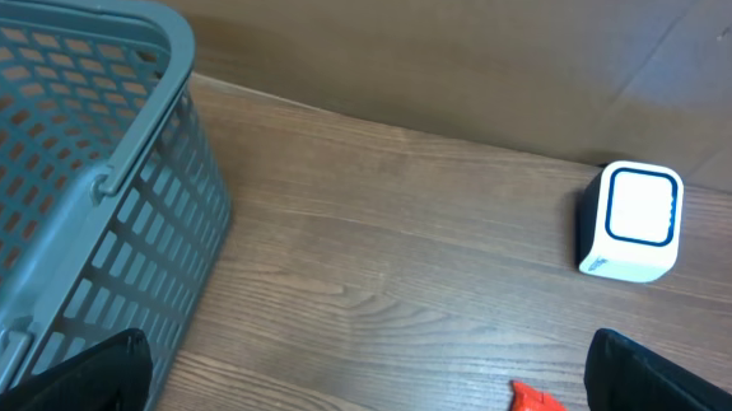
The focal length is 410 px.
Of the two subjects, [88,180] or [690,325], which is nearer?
[690,325]

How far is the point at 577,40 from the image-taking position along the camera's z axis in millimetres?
433

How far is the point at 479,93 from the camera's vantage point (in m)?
0.54

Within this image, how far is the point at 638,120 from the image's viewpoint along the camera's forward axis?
0.50 m

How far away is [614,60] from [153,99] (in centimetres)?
45.1

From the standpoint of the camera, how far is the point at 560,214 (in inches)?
21.94

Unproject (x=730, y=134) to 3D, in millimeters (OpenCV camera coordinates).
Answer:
(423, -83, 479)

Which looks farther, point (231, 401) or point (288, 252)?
point (288, 252)

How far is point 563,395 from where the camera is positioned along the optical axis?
1.505 feet

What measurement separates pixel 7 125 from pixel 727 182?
892 millimetres

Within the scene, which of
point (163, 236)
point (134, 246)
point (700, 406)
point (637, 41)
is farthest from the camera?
point (637, 41)

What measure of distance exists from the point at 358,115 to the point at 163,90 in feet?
1.23

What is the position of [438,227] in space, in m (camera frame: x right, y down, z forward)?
(0.096, 0.029, 0.551)

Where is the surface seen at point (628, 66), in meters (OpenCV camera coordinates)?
(0.282, -0.149, 0.442)

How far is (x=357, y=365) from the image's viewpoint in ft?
1.56

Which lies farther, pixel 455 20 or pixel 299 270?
pixel 299 270

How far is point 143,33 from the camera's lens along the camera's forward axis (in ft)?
1.14

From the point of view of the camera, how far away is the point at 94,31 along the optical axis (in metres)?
0.36

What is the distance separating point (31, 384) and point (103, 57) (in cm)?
41.9

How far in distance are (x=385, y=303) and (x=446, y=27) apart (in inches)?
13.09

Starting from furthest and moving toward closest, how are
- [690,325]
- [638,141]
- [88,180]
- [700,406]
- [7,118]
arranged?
[88,180], [638,141], [690,325], [7,118], [700,406]

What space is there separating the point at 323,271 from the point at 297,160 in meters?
0.17

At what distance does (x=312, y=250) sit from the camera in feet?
1.77
